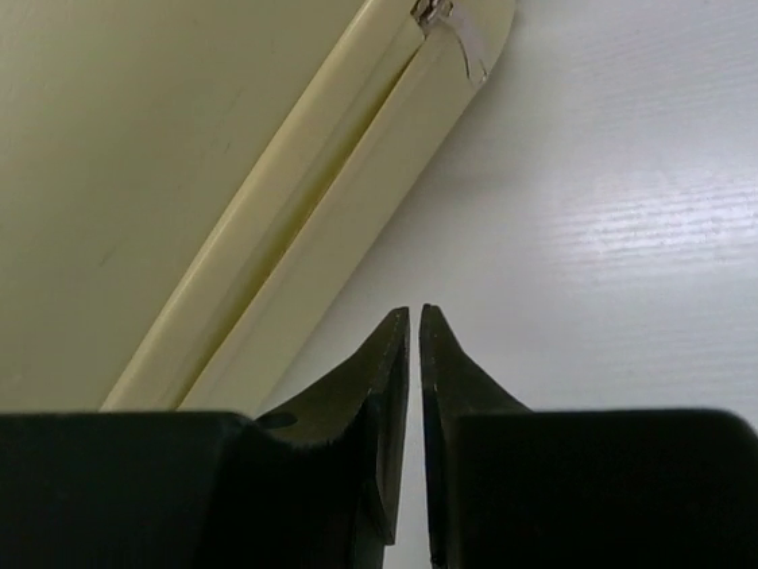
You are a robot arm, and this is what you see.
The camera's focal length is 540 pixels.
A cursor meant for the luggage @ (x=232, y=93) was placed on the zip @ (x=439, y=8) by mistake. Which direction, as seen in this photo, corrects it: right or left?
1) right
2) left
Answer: 2
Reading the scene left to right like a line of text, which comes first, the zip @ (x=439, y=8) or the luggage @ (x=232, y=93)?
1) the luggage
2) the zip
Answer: 1
